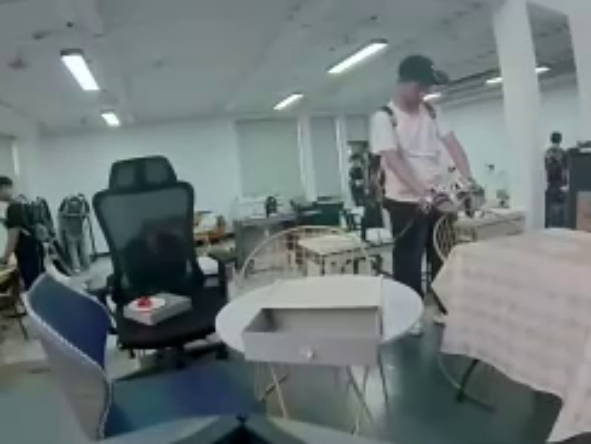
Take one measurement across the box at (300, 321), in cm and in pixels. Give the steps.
Actual size ≈ 25.2 cm
Endpoints: (250, 321), (381, 321)
Apparent size = 381 - 250 = 131 px
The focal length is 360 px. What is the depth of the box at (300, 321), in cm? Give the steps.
Distance = focal length · actual size / apparent size = 360 · 25.2 / 131 = 69.3 cm
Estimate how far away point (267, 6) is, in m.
3.124
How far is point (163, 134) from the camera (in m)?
5.831
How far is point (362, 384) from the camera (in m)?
1.603
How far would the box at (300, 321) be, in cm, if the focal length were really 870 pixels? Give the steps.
Distance = focal length · actual size / apparent size = 870 · 25.2 / 131 = 167.4 cm
